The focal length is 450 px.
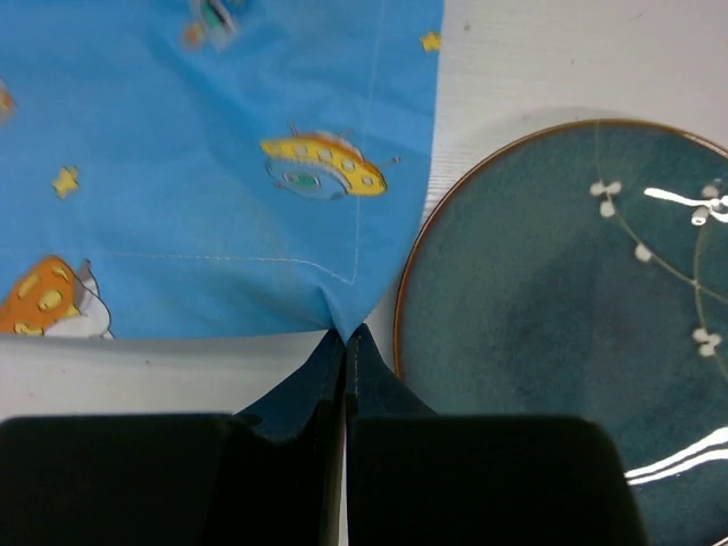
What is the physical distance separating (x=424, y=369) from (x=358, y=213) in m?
0.083

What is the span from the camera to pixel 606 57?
9.75 inches

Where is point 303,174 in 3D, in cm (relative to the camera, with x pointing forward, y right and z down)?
(21.5, -3.0, -4.9)

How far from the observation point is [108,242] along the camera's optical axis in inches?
8.18

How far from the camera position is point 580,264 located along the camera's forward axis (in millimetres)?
235

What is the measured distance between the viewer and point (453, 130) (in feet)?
0.801

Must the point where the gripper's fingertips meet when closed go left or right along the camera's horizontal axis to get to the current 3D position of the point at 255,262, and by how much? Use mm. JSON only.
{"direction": "left", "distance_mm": 43}

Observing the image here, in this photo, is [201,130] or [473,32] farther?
[473,32]

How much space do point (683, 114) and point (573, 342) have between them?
14.3 centimetres

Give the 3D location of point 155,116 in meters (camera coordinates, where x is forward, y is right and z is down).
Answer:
(0.223, -0.106, -0.080)

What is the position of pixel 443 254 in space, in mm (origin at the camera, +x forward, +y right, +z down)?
(223, 38, -11)

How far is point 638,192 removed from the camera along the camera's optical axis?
228 millimetres

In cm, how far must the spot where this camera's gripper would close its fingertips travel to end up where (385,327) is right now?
9.1

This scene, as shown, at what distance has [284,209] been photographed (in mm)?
208

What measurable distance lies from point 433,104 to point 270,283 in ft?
0.420

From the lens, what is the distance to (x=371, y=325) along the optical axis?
0.238 m

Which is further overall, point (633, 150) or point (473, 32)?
point (473, 32)

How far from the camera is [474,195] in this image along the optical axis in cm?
22.4

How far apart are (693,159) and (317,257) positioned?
0.191 metres

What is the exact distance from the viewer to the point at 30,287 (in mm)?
205

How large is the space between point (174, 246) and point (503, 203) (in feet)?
0.522

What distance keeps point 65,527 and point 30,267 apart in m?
0.226

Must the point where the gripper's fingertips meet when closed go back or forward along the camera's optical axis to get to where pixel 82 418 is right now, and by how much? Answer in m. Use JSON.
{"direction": "back", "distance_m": 0.115}

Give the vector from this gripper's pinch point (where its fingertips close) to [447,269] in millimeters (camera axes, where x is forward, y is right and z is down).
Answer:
(75, 46, -23)

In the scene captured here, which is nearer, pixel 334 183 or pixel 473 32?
pixel 334 183
